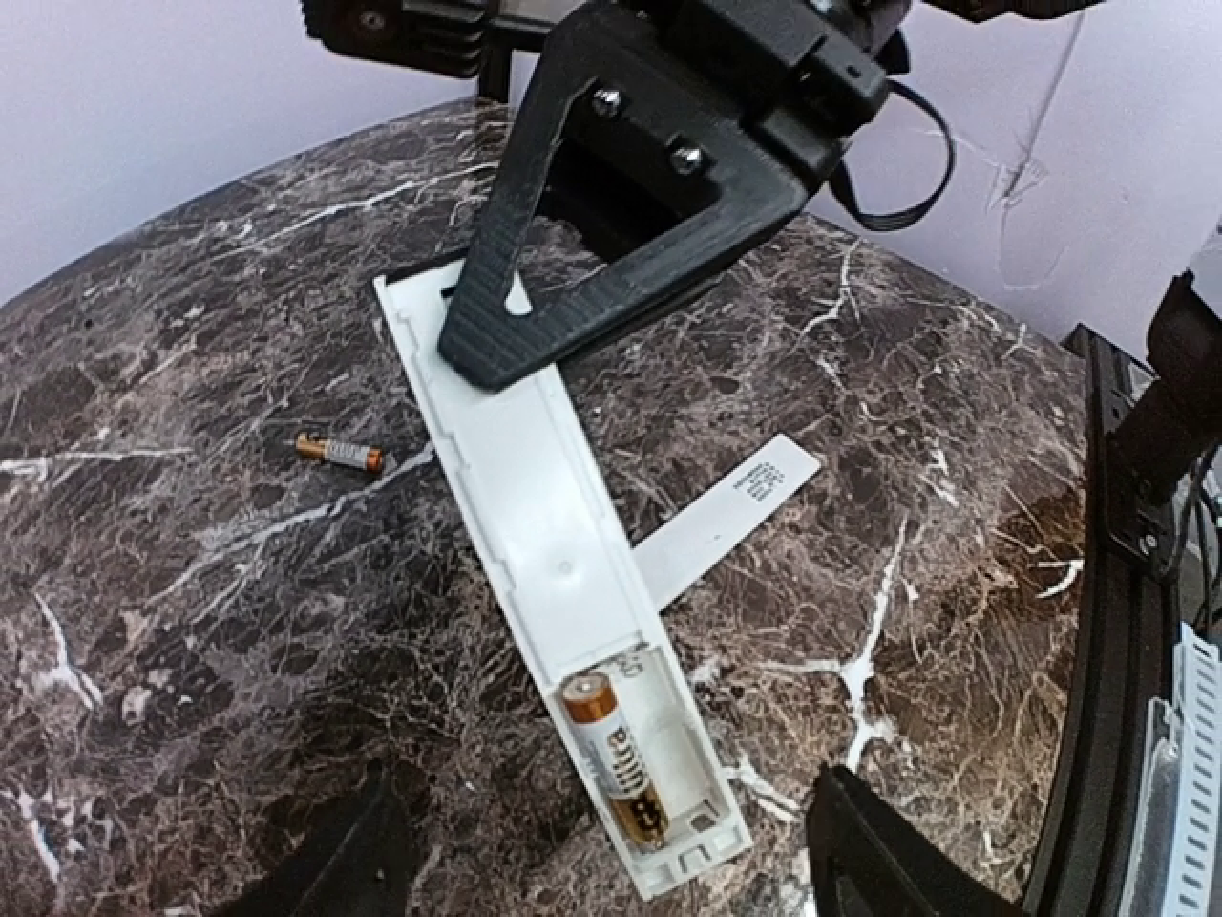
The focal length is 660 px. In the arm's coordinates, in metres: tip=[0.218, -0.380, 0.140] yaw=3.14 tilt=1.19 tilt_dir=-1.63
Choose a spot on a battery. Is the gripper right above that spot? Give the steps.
Battery: pixel (587, 696)
Going straight down, the gripper lands at: (558, 893)
Error right in the picture ≈ -0.002 m
Error up in the picture ≈ 0.027 m
Picture right, in the arm's axes = (cos(yaw), sin(yaw)) = (cos(3.14), sin(3.14)) = (-1.000, 0.002)
Picture up, in the arm's axes = (-sin(yaw), cos(yaw)) = (-0.002, -1.000)
Move = error right × picture right + error up × picture up = -0.002 × (-1.000, 0.002) + 0.027 × (-0.002, -1.000) = (0.002, -0.027) m
Goal = tip + move = (0.218, -0.380) + (0.002, -0.027) = (0.220, -0.407) m
Length of the move = √(0.002² + (-0.027)²) = 0.027 m
Lined up (within 0.02 m)? 0.027 ≥ 0.02, so no
